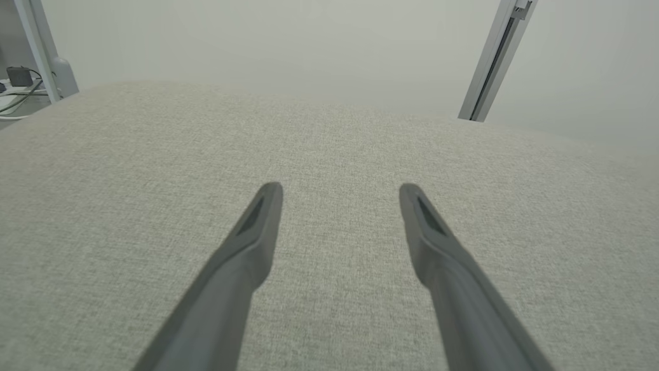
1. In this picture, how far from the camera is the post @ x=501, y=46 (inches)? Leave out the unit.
24.8
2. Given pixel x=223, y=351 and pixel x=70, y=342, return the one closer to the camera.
pixel x=223, y=351
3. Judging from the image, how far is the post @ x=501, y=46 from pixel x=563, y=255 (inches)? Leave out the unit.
22.9
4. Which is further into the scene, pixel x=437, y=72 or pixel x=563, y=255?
pixel x=437, y=72
